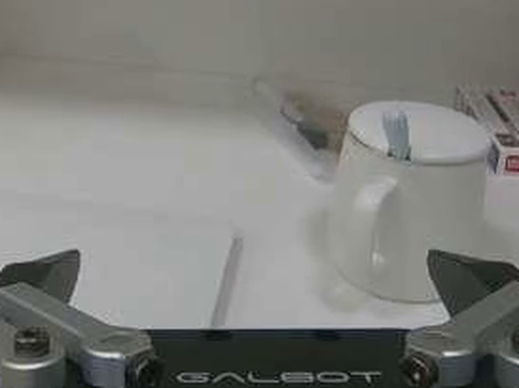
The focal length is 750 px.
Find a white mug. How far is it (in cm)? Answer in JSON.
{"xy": [400, 207], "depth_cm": 42.1}
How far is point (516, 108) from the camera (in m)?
0.677
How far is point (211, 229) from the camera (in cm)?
48.7
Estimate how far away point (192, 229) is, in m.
0.486
